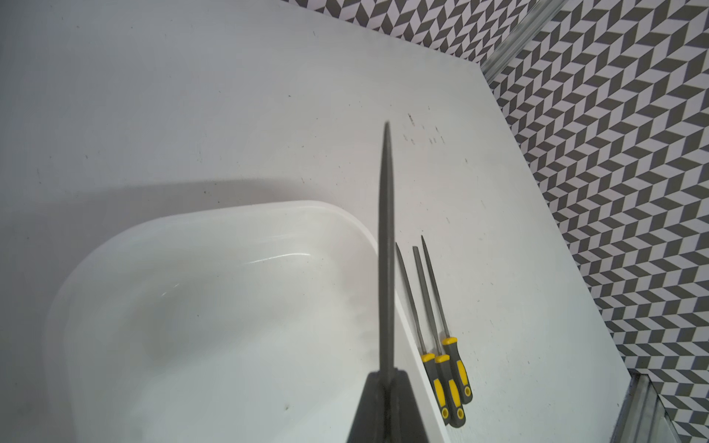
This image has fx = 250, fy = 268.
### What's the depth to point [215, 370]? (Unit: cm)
Its depth is about 17.3 cm.

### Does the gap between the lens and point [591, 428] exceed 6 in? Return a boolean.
True

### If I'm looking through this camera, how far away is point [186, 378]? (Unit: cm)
The depth is 16.3 cm.

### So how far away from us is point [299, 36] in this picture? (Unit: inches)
Estimated at 13.1 in.

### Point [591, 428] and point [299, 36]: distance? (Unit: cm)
Around 67.5 cm.

